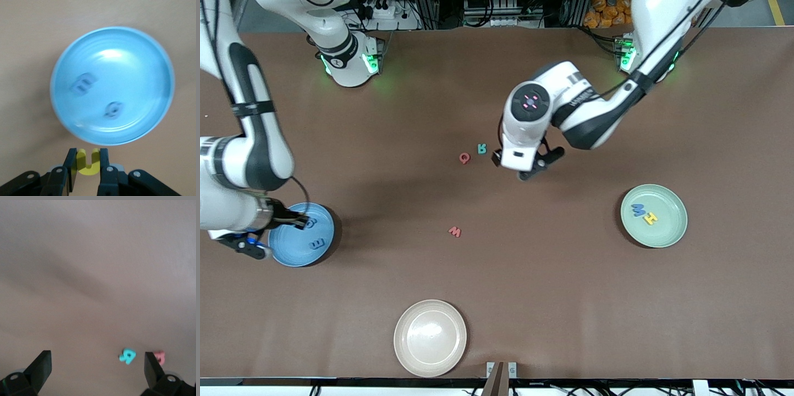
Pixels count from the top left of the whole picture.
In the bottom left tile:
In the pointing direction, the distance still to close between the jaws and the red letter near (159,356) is 16 centimeters.
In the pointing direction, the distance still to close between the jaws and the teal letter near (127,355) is 18 centimeters.
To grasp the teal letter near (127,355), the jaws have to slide right.
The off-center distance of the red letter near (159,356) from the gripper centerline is 12 centimeters right.
